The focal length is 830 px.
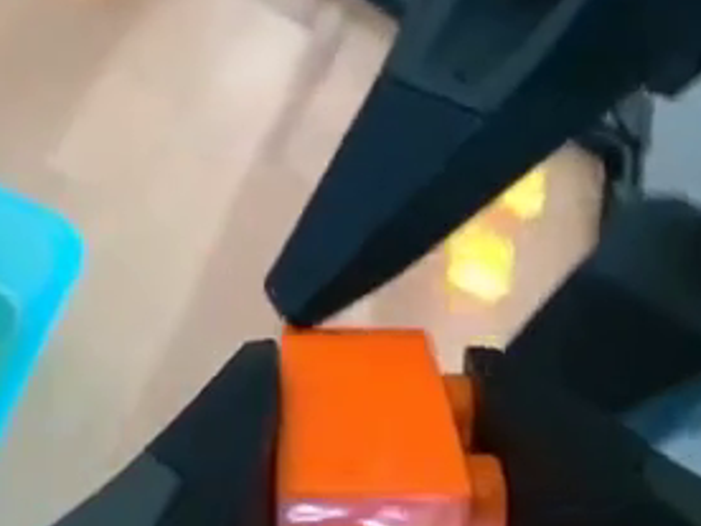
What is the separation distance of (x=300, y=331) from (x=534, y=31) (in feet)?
0.169

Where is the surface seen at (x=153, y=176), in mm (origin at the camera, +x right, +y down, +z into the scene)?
(-104, -46, 428)

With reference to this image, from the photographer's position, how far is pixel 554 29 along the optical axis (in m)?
0.103

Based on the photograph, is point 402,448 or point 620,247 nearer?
point 402,448

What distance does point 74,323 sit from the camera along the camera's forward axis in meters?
0.369

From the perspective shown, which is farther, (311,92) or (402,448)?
(311,92)

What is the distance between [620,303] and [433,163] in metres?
0.060

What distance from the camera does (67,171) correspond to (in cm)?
40.1

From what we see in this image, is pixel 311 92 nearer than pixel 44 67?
No

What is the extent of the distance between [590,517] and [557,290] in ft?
0.311

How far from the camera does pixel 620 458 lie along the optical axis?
7.7 cm

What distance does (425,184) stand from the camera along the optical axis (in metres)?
0.107

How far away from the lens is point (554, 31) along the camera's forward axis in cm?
10.3

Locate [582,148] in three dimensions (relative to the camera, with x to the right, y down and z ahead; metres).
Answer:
(0.175, -0.087, 0.643)

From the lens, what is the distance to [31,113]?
15.97 inches

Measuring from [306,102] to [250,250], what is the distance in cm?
12.0

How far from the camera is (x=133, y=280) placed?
395mm

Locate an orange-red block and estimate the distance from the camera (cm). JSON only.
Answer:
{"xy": [356, 491], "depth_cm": 8.0}
